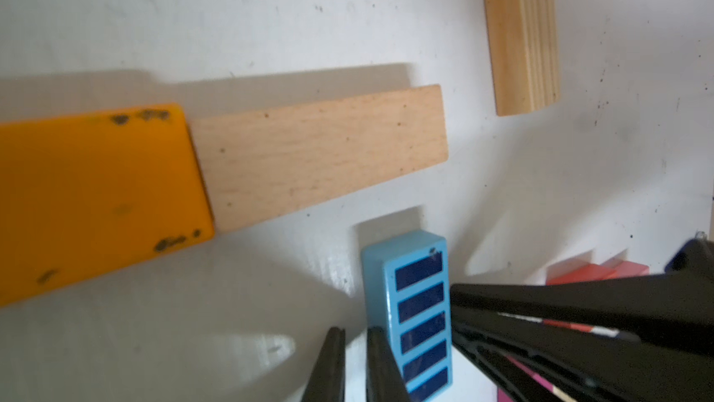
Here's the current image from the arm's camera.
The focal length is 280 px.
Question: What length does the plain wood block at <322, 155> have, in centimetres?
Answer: 7.2 centimetres

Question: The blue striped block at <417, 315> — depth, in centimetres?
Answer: 9.3 centimetres

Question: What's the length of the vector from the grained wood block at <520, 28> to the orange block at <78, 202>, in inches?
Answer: 5.6 inches

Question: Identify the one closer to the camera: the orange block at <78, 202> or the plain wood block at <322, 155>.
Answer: The orange block

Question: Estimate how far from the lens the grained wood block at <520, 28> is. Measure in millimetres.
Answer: 110 millimetres

